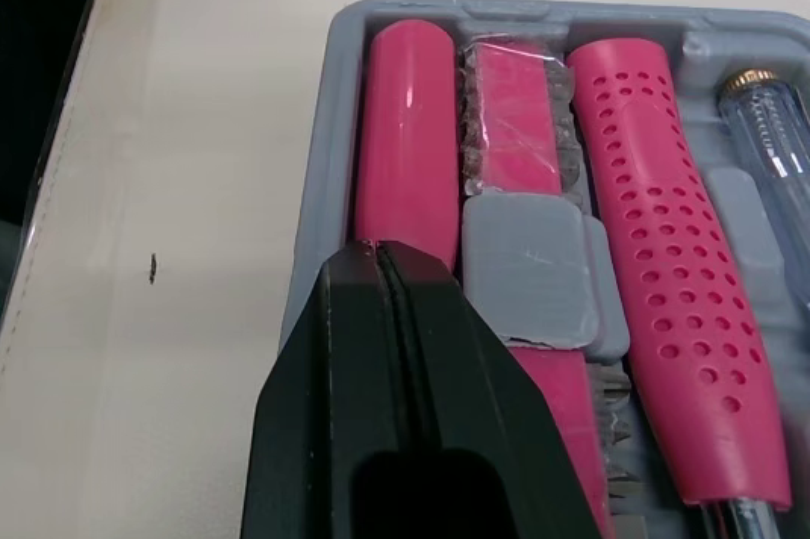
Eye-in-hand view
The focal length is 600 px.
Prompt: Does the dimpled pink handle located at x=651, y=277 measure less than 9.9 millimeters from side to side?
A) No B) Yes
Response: A)

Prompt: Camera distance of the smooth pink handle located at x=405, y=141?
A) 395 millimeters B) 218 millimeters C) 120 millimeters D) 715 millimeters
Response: C)

